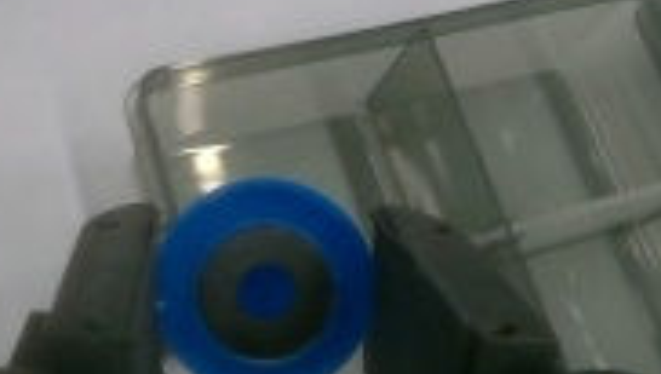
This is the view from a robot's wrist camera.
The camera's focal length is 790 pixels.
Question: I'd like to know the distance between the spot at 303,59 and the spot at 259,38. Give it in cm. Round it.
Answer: Roughly 5cm in a straight line.

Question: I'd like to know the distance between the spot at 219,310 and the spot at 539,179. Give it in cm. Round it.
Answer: Roughly 15cm in a straight line.

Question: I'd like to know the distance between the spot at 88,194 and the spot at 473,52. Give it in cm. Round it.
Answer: Roughly 10cm in a straight line.

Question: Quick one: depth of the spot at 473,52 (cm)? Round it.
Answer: The camera is 20cm from the spot at 473,52.

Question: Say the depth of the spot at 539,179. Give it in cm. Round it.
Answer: Somewhere near 22cm.

